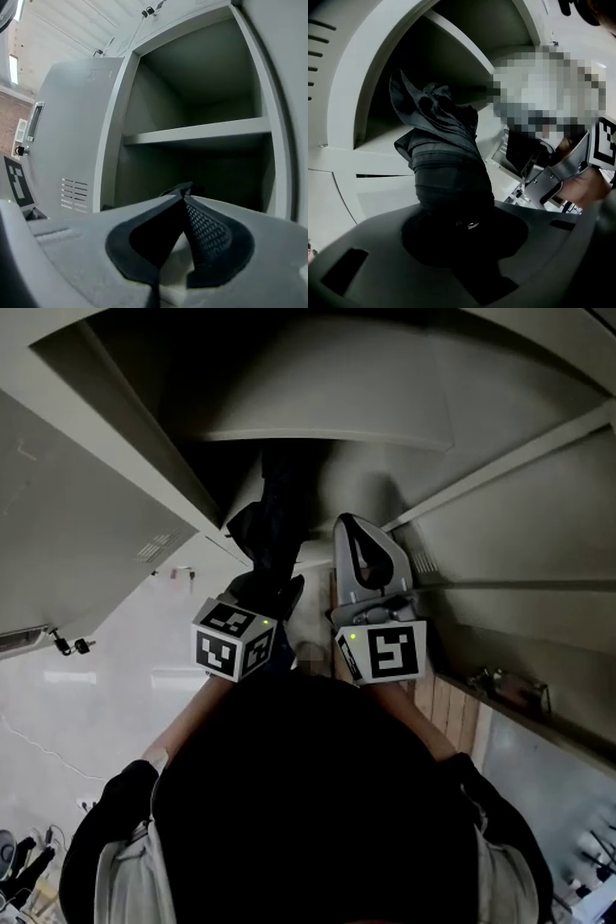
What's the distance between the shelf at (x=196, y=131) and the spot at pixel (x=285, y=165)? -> Approximately 12.5 cm.
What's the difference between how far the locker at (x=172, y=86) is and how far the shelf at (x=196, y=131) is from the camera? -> Approximately 22.7 cm.
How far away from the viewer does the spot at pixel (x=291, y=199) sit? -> Approximately 4.9 cm.
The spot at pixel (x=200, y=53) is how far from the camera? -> Approximately 22.9 cm.
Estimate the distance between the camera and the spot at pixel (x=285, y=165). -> Approximately 5.3 cm.
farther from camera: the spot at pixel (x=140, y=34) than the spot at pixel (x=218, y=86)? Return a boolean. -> False
